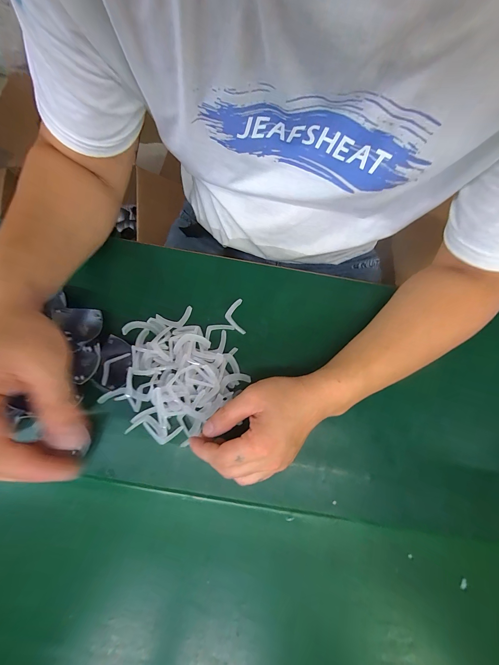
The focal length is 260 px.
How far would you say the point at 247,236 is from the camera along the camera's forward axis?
398 mm

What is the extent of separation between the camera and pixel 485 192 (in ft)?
0.787

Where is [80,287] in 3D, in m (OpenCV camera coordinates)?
(-0.227, -0.061, 0.353)

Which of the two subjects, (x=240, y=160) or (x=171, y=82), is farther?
(x=240, y=160)

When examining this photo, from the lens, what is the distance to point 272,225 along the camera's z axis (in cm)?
37.7

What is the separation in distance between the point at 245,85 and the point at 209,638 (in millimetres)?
972

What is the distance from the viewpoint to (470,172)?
0.237 metres

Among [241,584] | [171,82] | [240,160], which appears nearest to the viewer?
[171,82]

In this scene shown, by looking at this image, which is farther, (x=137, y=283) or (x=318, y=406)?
(x=137, y=283)

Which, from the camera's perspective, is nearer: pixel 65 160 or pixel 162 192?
pixel 65 160

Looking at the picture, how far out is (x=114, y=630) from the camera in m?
0.577

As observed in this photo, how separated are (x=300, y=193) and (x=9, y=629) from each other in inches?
36.07

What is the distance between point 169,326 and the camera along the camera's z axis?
343mm

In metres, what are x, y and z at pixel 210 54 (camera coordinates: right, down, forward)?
(-0.030, -0.214, 0.203)

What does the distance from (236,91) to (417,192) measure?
8.10 inches

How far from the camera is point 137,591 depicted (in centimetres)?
63.4

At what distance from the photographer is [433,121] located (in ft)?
0.685

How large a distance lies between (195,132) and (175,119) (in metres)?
0.022

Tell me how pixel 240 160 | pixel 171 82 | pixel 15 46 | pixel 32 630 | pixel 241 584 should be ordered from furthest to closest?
pixel 15 46 > pixel 241 584 > pixel 32 630 > pixel 240 160 > pixel 171 82

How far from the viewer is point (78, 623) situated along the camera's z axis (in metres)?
0.560

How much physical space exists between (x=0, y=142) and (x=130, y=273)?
3.248 ft

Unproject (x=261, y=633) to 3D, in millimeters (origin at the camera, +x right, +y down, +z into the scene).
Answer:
(27, 662, 580)

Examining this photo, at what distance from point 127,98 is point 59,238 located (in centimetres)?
15.2
